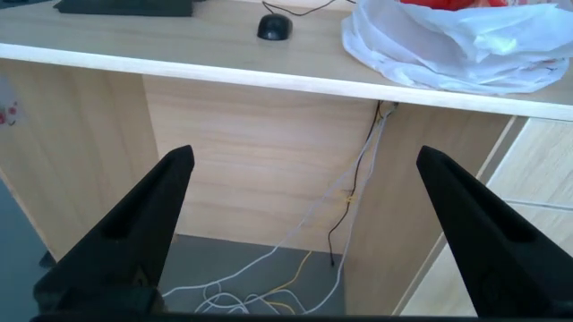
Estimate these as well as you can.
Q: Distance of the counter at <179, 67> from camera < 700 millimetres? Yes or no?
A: yes
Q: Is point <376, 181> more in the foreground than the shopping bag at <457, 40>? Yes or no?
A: no
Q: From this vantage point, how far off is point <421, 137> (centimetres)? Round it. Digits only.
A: 62
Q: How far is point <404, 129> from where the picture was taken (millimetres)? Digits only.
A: 707
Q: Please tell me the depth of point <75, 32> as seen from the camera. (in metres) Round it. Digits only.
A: 0.40
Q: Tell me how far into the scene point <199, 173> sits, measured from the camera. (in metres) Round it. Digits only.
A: 1.09
